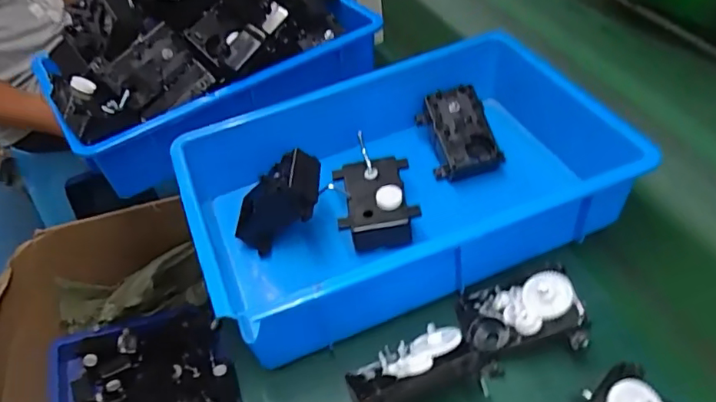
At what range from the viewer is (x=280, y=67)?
0.670 meters

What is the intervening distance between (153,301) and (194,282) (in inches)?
3.71

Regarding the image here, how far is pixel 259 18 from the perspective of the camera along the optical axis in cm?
67.0

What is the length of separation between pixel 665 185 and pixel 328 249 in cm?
37.3

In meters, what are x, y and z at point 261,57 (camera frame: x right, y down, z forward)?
(-0.116, -0.172, 0.658)

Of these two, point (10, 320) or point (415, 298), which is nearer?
point (415, 298)

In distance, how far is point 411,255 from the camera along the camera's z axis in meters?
0.442

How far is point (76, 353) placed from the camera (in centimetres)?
113.8

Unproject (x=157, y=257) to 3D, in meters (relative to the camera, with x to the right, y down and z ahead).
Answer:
(-0.425, 0.120, 1.161)

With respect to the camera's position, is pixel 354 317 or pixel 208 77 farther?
pixel 208 77

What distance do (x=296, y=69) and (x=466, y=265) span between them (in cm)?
34.5

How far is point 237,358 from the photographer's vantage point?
3.800 ft

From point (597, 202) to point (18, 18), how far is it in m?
1.005

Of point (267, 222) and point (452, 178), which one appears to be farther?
point (452, 178)

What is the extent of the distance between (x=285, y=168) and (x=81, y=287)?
892mm

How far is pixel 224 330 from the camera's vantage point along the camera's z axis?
118.6 centimetres

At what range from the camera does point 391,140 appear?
687 millimetres

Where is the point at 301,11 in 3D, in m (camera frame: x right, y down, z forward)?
(-0.072, -0.243, 0.702)

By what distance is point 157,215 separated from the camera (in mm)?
1146

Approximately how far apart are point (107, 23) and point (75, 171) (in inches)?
23.93

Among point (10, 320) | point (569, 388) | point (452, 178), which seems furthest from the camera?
point (10, 320)

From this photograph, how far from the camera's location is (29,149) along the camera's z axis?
44.23 inches

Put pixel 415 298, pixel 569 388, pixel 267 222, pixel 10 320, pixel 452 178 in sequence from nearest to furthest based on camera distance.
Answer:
1. pixel 569 388
2. pixel 415 298
3. pixel 267 222
4. pixel 452 178
5. pixel 10 320
